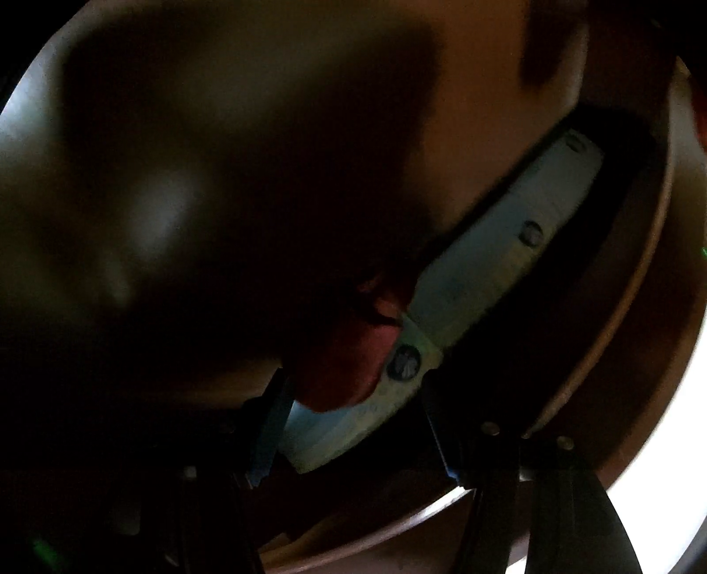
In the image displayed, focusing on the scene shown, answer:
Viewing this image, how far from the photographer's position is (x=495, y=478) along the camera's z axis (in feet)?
0.15

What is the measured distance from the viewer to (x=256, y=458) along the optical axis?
68 mm
